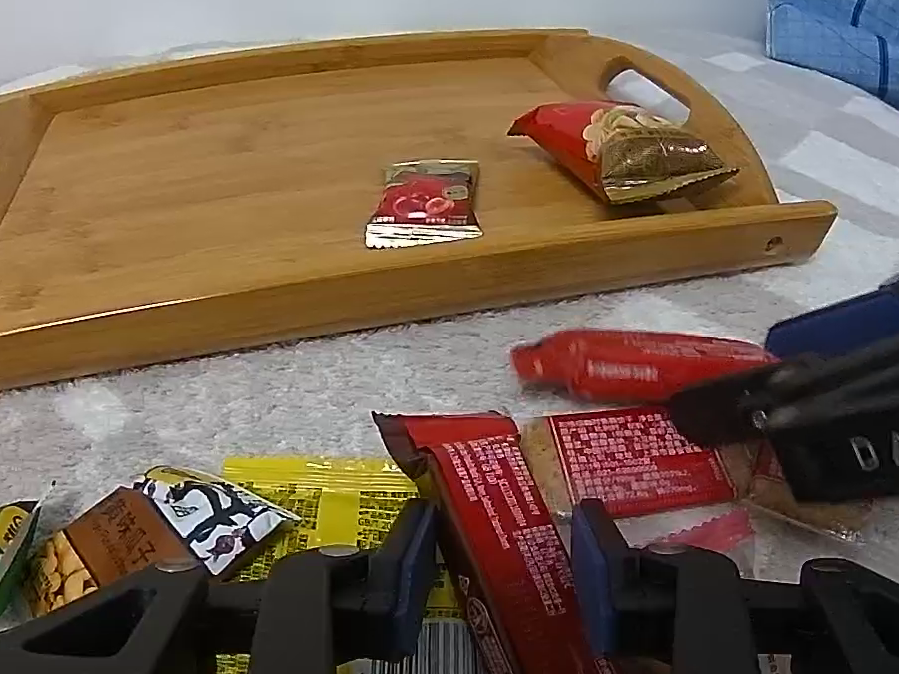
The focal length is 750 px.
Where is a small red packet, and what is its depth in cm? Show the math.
Pixel: (427, 203)
Opposite edges: (375, 205), (476, 200)
Size in the image = sqrt((476 - 375)**2 + (205 - 200)**2) = 101 px
True size ~ 3.6 cm
Depth = focal length * true size / size in the image = 750 * 3.6 / 101 = 26.7 cm
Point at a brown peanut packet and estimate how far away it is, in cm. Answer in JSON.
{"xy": [152, 527], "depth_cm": 14.9}
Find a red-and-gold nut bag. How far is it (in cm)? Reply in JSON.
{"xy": [626, 148], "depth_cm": 26.4}
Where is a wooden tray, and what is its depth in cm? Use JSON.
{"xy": [162, 308], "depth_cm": 20.4}
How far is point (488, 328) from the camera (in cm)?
24.6
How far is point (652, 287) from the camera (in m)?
0.270
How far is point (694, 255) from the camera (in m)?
0.264
